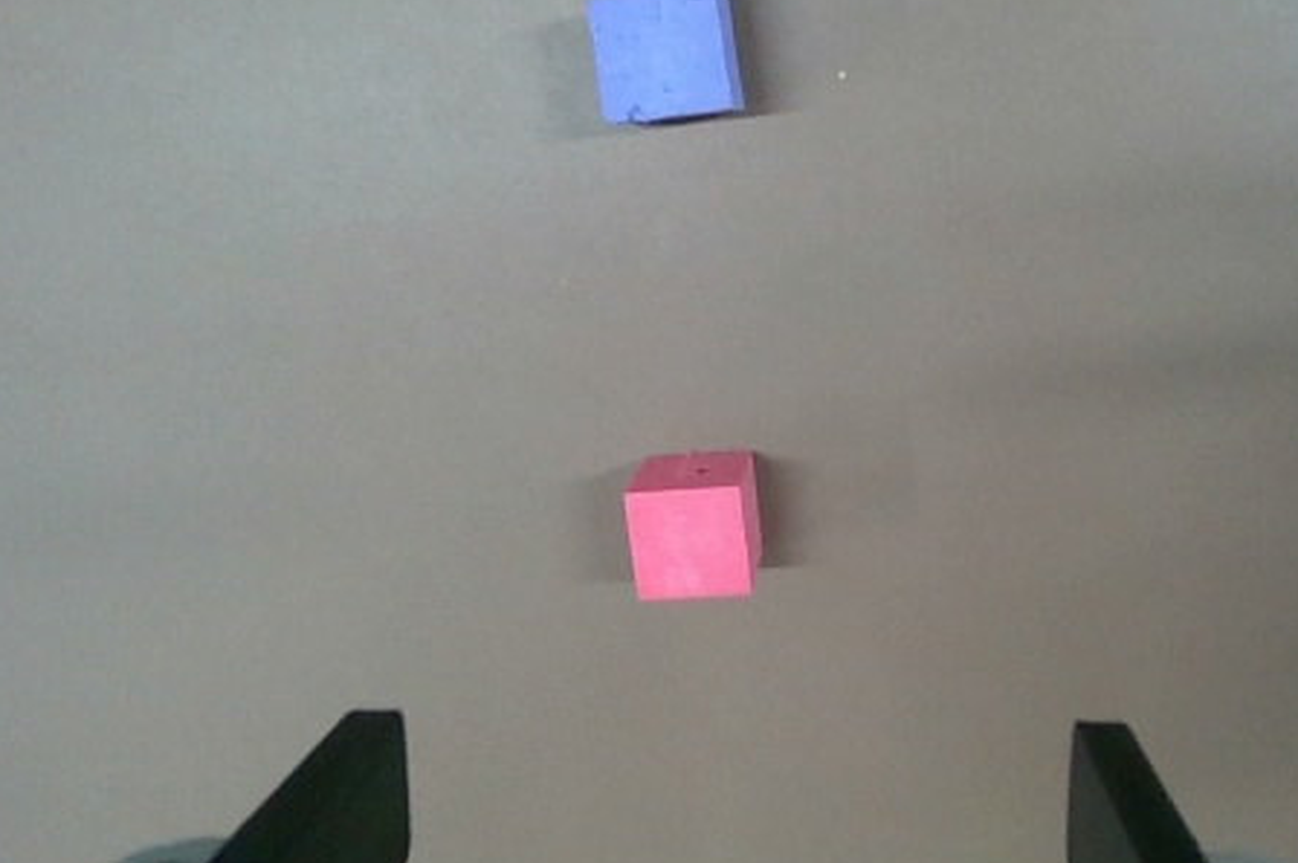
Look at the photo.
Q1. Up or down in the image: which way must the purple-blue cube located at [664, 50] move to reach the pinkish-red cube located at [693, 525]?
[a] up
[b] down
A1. [b] down

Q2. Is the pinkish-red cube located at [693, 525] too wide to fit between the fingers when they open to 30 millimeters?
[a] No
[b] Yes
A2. [b] Yes

